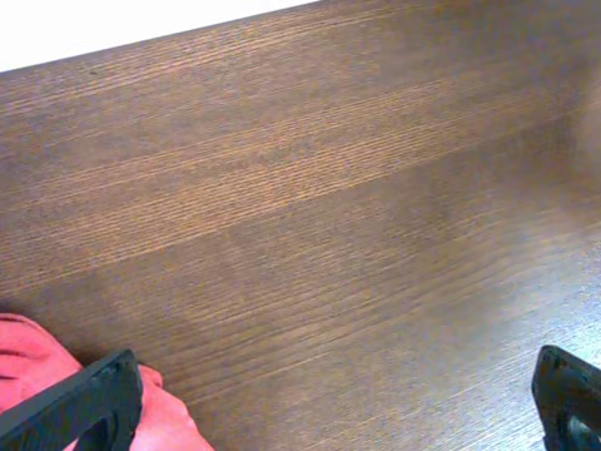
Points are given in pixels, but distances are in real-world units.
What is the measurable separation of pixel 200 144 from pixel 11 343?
161mm

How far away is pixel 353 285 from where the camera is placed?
0.286m

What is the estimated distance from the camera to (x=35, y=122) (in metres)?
0.290

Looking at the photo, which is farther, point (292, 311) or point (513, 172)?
point (513, 172)

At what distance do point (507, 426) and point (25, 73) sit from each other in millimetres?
418

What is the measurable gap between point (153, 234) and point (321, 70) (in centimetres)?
17.0

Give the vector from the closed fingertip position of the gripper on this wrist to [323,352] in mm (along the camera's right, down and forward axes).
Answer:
(8, 53, 184)

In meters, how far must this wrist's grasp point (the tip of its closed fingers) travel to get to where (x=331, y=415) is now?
0.202

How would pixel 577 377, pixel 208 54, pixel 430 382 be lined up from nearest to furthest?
pixel 577 377 < pixel 430 382 < pixel 208 54

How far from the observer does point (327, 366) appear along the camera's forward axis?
0.277 meters

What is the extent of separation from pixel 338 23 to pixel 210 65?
10.4cm

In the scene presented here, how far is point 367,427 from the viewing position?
0.273 m

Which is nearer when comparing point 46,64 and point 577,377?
point 577,377

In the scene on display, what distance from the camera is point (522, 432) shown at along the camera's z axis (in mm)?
277

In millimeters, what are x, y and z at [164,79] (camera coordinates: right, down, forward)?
(-96, -104, 299)

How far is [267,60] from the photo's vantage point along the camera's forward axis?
0.306 metres

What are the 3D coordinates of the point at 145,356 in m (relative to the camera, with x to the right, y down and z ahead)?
(-0.099, 0.085, 0.272)

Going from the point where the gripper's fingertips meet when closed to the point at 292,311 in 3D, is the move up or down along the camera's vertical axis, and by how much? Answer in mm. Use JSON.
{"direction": "down", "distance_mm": 25}

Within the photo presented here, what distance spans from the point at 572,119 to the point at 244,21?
27.5cm

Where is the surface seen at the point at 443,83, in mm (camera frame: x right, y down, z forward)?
(114, -113, 313)

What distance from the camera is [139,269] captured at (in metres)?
0.280

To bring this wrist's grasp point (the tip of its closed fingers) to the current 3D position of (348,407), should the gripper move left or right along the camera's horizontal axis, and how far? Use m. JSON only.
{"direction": "right", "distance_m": 0.025}

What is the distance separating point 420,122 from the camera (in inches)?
12.07

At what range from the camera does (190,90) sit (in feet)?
0.982

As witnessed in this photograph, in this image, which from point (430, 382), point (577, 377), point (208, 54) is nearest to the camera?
point (577, 377)

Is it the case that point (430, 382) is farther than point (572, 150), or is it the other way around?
point (572, 150)

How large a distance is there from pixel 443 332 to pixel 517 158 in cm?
15.0
